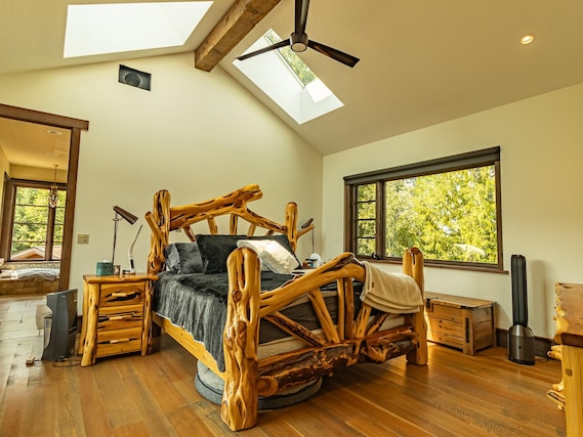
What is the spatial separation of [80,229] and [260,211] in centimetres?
235

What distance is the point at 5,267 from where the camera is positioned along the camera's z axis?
6.88m

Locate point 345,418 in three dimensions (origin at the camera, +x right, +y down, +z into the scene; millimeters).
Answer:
(340, 1248, 2089)

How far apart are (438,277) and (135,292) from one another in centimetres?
348

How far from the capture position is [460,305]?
3389 millimetres

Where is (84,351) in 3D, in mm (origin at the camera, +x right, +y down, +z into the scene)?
(-1758, 1131, 2858)

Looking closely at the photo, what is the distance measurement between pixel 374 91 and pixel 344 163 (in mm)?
1567

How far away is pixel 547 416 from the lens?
211 cm

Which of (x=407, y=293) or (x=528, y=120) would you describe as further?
(x=528, y=120)

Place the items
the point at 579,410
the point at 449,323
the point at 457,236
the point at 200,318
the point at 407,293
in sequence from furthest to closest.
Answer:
the point at 457,236 → the point at 449,323 → the point at 407,293 → the point at 200,318 → the point at 579,410

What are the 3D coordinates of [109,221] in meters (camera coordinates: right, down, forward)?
(-2.12, 0.04, 3.91)

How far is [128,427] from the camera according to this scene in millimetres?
1934

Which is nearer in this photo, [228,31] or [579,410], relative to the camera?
[579,410]

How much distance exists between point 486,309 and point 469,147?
6.12 feet

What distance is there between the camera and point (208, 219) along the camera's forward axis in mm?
4274

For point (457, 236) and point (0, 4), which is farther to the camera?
point (457, 236)

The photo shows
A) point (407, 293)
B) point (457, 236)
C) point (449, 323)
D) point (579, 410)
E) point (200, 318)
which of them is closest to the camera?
point (579, 410)

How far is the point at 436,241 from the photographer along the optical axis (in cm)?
437

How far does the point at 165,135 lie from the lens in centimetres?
438

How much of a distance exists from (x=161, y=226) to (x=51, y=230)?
5807 mm

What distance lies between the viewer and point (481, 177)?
13.0ft

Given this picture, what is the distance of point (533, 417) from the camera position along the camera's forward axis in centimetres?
210

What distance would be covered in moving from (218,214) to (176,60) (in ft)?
7.18
